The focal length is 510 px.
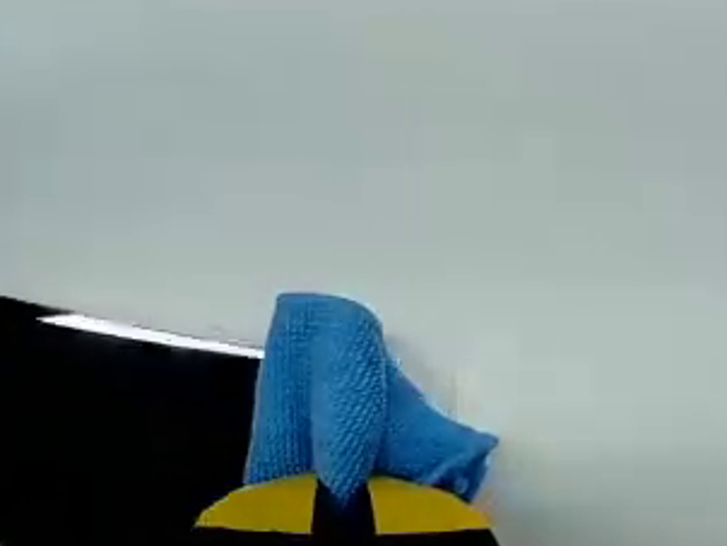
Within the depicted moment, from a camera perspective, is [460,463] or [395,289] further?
[395,289]

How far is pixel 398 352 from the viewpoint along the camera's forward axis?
14.2 cm

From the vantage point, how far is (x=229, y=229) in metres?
0.165

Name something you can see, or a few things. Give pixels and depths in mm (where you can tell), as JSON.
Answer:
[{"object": "blue cloth", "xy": [338, 388], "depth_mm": 111}, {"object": "mirror", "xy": [71, 436]}]

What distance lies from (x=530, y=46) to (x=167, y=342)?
167 millimetres

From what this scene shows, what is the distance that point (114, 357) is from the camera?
0.152 meters

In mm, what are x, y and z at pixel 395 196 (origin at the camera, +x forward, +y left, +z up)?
(160, -11, 24)

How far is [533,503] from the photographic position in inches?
4.87

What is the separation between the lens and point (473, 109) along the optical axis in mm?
166

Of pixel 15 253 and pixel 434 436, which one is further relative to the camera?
pixel 15 253

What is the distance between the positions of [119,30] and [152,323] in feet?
0.545

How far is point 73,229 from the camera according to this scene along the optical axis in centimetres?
17.8

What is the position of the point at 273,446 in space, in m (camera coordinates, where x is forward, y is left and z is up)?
(0.114, 0.021, -0.041)

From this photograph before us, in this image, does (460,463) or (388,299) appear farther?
(388,299)

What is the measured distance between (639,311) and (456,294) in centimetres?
5.7

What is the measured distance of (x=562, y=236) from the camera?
0.147m

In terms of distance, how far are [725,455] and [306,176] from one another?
0.538ft

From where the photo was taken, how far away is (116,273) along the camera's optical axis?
167 millimetres
